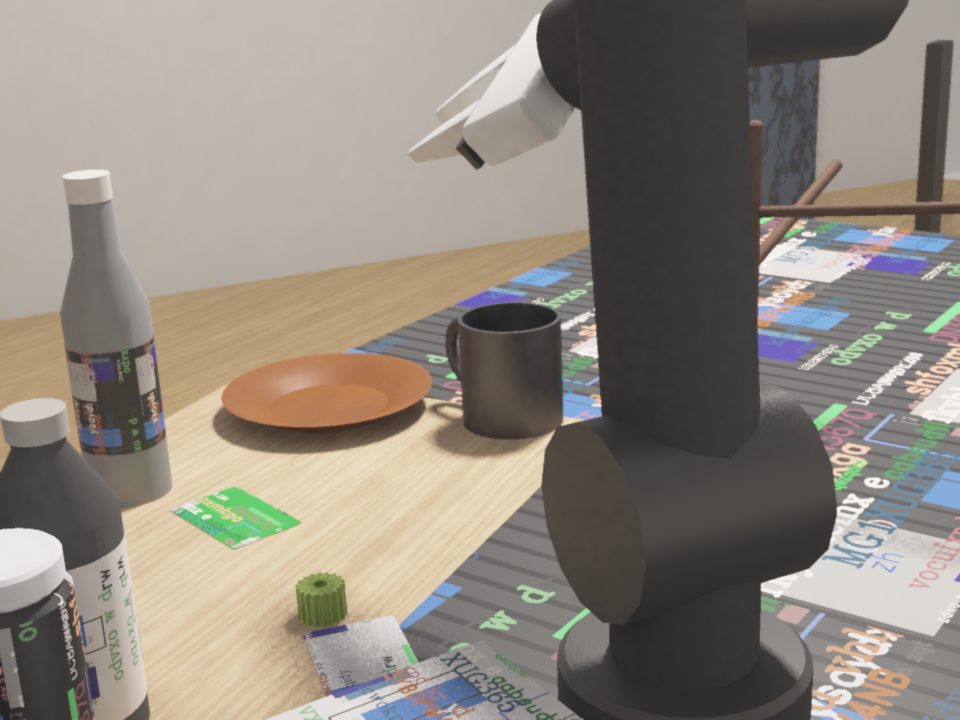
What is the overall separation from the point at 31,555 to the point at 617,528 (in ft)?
0.842

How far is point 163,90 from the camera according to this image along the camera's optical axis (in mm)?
3830

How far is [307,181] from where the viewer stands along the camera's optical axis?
160.72 inches

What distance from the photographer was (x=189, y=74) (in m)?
3.847

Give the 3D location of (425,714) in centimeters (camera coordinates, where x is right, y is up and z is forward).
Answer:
(-2.4, -15.5, 59.2)

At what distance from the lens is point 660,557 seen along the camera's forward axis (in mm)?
592

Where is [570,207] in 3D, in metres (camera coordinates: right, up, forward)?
(0.300, 0.506, 4.484)

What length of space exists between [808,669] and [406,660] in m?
0.218

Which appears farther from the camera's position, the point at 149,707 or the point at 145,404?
the point at 145,404

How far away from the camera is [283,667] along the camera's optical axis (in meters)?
0.743

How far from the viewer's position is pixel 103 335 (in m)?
0.906

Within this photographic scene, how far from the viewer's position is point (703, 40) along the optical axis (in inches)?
22.28

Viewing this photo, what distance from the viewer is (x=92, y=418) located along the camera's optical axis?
0.928 m

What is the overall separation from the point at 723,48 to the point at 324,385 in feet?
2.126

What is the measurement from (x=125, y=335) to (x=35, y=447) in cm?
28.5

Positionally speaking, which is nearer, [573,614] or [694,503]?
[694,503]

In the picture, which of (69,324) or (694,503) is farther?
(69,324)
